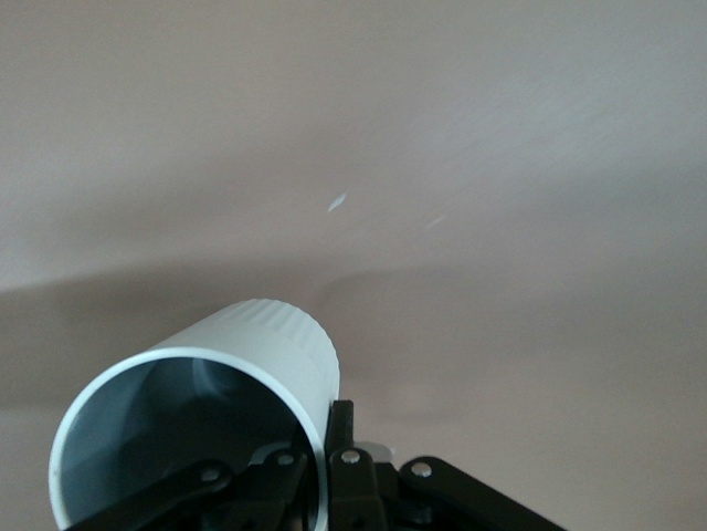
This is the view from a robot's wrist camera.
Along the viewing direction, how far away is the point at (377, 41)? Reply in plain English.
The estimated depth of the point at (377, 41) from the camera is 268 millimeters.

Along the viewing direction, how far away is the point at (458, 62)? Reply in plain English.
The estimated depth of the point at (458, 62) from the camera is 268 millimeters.

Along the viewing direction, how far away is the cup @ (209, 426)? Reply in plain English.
The estimated depth of the cup @ (209, 426) from the camera is 193 millimeters.

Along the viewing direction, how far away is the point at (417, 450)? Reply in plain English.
The estimated depth of the point at (417, 450) from the camera is 309 millimeters.

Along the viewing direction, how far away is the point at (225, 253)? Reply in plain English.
The estimated depth of the point at (225, 253) from the camera is 294 millimeters.

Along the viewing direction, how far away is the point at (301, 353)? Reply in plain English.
The estimated depth of the point at (301, 353) from the camera is 165 millimeters.

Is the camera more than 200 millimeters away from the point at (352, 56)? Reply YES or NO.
YES

